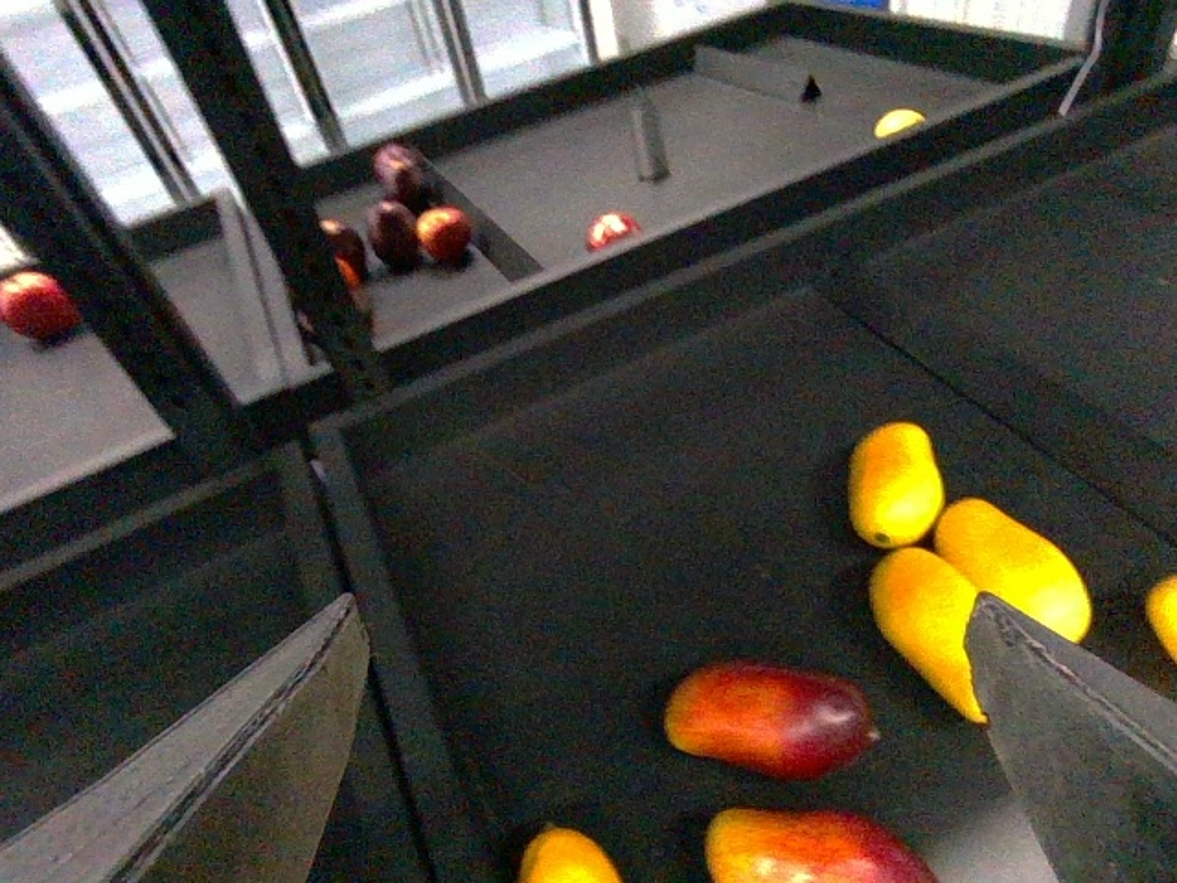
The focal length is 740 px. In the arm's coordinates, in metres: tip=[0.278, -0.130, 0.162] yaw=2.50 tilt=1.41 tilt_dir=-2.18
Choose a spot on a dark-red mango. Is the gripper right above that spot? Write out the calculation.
Dark-red mango: pixel (769, 720)
Spot straight below the gripper: below the picture
Error right in the picture ≈ 0.025 m
Error up in the picture ≈ 0.162 m
Picture right, in the arm's axes = (cos(yaw), sin(yaw)) = (cos(2.50), sin(2.50)) = (-0.801, 0.598)
Picture up, in the arm's axes = (-sin(yaw), cos(yaw)) = (-0.598, -0.801)
Move = error right * picture right + error up * picture up = 0.025 * (-0.801, 0.598) + 0.162 * (-0.598, -0.801) = (-0.117, -0.115) m
New position = tip + move = (0.278, -0.130) + (-0.117, -0.115) = (0.161, -0.245) m
Distance to move = sqrt((-0.117)^2 + (-0.115)^2) = 0.164 m
Lined up (within 0.02 m)? 0.164 >= 0.02, so no
